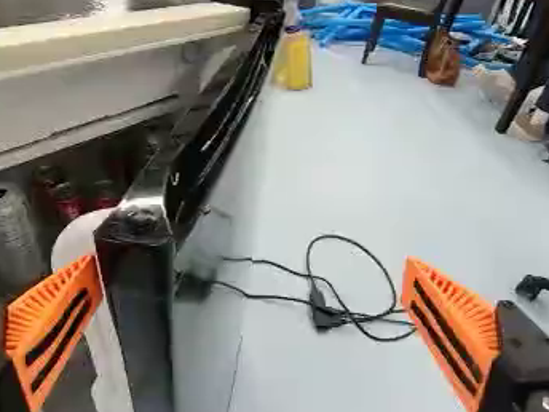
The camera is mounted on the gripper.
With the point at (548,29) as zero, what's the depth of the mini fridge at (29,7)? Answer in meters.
about -1.5 meters
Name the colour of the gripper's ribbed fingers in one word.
Orange
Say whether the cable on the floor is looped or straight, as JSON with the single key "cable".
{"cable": "looped"}
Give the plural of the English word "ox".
Oxen
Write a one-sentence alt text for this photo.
A two-fingered gripper reaches around the edge of a glossy dark panel, with cans to the left and a pale floor to the right.
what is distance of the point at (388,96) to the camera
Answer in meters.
about 2.5 meters
